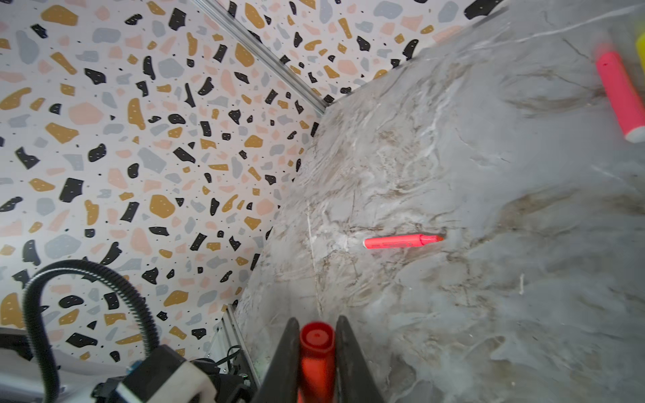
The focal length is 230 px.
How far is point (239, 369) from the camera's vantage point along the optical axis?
49.1cm

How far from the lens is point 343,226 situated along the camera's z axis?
17.58 inches

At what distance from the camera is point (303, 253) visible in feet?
1.696

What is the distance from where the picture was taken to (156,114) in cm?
63.1

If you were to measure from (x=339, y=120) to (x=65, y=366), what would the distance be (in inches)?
28.09

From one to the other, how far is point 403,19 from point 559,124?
387 mm

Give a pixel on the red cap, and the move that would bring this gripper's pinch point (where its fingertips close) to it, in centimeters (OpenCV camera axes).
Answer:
(316,352), offset (0.1, -0.5, -2.2)

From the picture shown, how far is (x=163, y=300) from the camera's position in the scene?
648 mm

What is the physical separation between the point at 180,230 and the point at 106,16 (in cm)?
54.1

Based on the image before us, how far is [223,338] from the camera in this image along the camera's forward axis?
646 mm

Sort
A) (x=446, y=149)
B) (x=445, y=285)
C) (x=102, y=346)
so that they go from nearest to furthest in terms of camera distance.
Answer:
(x=445, y=285)
(x=446, y=149)
(x=102, y=346)

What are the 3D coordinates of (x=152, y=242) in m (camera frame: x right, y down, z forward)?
(-0.462, 0.112, 0.633)

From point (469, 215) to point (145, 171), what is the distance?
2.454 feet

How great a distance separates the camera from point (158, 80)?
628mm

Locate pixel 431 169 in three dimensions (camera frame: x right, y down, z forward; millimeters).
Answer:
(172, -42, 342)

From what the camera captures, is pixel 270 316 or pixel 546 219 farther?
pixel 270 316

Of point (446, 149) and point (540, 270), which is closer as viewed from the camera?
point (540, 270)

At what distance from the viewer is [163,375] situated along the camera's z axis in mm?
143
